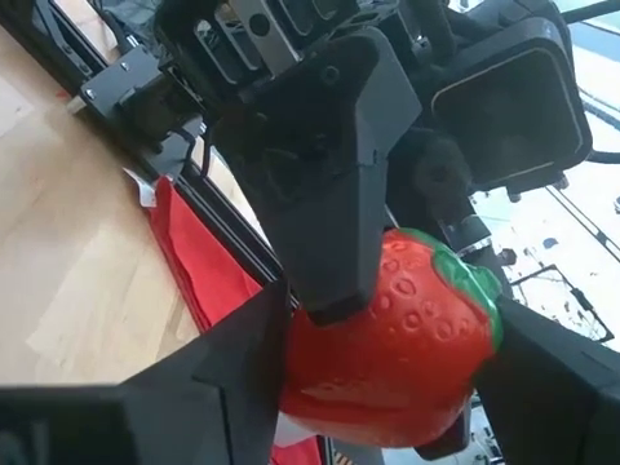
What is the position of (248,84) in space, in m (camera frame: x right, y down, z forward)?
(-0.021, -0.051, 0.145)

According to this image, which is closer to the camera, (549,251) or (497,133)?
(497,133)

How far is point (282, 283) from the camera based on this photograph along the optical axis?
0.320 feet

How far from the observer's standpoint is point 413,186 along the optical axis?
0.168 metres

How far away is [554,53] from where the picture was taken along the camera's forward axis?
0.491 ft

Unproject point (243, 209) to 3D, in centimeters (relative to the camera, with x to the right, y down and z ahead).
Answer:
(-9.8, -3.4, 62.9)

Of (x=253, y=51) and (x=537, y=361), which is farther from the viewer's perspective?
(x=253, y=51)

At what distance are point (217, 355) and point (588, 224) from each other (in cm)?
434.6

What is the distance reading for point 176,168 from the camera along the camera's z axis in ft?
1.605

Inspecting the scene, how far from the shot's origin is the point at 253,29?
131 millimetres

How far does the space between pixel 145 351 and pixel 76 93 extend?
10.23 inches

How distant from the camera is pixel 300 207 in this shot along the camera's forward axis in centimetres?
11.4

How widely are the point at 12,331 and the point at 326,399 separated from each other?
0.246 metres

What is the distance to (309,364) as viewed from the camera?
0.092 m

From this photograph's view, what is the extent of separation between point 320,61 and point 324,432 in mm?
103

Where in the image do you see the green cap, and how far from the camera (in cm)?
(491, 310), 8.1 cm

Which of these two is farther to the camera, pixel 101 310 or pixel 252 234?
pixel 252 234

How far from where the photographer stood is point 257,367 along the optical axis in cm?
7.1
